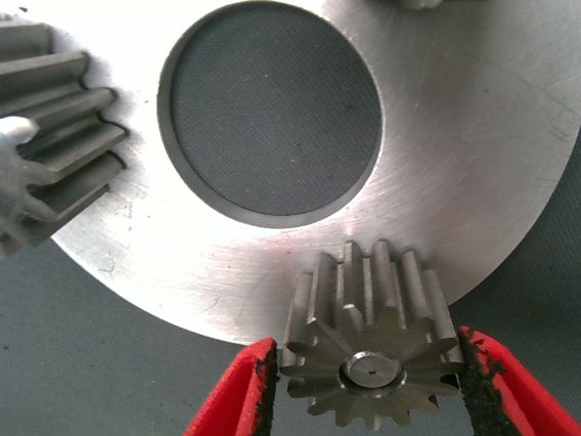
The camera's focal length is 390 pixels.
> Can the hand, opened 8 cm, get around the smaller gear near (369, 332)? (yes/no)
yes
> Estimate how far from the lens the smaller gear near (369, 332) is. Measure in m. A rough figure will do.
I'd estimate 0.08 m.
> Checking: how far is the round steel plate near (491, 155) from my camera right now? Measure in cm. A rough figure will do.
The round steel plate near (491, 155) sits about 9 cm away.
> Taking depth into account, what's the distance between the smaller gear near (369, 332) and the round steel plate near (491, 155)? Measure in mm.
Roughly 49 mm.
